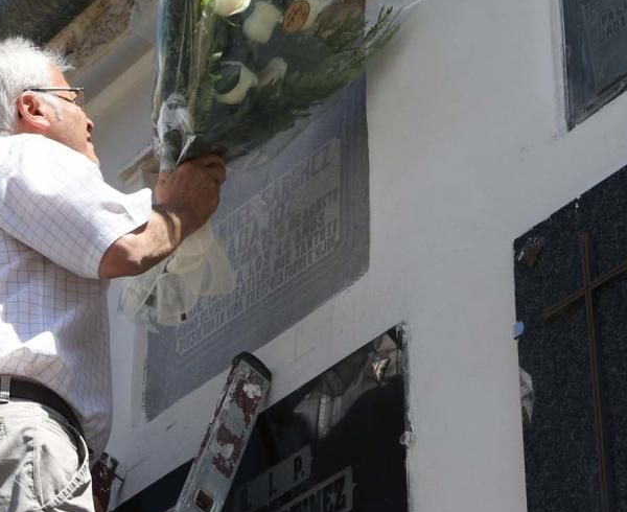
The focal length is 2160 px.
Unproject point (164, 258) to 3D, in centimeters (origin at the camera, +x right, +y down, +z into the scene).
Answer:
(-31, 1, 445)

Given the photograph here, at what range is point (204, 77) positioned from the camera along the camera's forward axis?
4.77m

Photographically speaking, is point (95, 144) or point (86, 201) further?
point (95, 144)

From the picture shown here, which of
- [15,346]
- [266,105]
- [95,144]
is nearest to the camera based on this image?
[15,346]

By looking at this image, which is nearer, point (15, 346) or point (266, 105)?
point (15, 346)

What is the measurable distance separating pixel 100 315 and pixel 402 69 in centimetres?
102

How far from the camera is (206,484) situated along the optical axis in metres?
4.54

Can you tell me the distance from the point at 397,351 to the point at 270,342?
53 cm

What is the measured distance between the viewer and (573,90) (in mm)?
4326

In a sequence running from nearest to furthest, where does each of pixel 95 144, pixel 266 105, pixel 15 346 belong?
pixel 15 346, pixel 266 105, pixel 95 144

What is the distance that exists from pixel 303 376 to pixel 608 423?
1.06 meters

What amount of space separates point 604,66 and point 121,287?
1.77 meters

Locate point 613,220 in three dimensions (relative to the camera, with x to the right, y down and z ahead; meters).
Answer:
(0.56, -0.06, 3.98)

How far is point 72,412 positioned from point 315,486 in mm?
595

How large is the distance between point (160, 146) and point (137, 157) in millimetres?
969

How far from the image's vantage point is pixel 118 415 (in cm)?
538

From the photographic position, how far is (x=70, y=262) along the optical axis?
4165 mm

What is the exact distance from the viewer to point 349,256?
4.77 metres

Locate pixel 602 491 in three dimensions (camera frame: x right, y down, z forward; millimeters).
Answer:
(495, 404, 3703)

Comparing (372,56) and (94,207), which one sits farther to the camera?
(372,56)

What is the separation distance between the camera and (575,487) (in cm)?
380

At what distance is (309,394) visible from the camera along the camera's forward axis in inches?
182

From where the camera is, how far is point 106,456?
17.2 feet
